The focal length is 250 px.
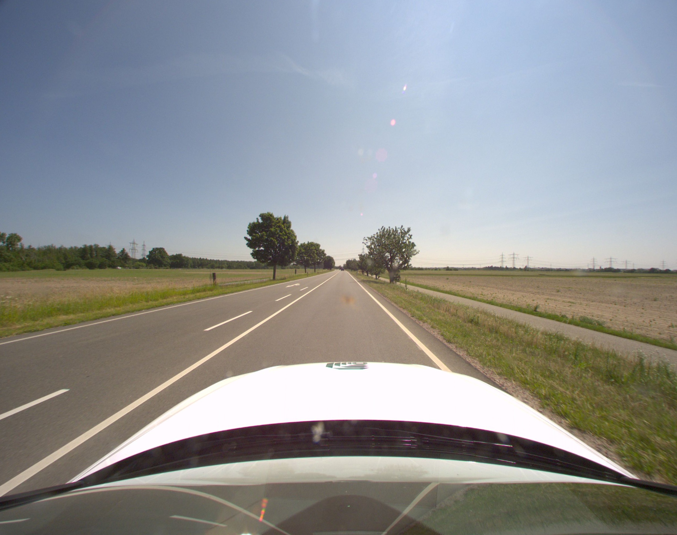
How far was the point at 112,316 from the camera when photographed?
874 cm

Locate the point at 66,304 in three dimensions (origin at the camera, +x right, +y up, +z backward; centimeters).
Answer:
(-972, -134, -889)

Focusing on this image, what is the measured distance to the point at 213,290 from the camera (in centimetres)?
1796

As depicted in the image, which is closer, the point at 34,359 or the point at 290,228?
the point at 34,359

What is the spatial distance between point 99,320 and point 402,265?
997 inches

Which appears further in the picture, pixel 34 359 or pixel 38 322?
pixel 38 322

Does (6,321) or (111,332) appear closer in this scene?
(111,332)

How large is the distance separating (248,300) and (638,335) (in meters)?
16.7

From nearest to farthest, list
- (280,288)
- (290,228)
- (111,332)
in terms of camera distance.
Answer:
1. (111,332)
2. (280,288)
3. (290,228)

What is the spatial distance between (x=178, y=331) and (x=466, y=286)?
3882 cm

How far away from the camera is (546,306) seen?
18.4m

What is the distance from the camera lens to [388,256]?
89.9 feet

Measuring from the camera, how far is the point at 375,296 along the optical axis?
1354cm

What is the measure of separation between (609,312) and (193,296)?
2534 centimetres

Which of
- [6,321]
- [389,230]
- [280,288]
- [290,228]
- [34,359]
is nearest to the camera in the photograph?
[34,359]

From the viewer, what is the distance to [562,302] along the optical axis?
20056 mm

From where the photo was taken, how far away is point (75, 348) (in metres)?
5.14

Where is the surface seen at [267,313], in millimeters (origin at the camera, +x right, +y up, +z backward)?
(-2662, -1634, -8866)

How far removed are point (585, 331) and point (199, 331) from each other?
14.7m

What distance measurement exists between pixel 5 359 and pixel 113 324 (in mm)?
2876

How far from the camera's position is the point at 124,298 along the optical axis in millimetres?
11194

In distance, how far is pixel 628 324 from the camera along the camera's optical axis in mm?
12422

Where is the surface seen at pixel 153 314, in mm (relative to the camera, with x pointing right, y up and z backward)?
(-6620, -1691, -8859)
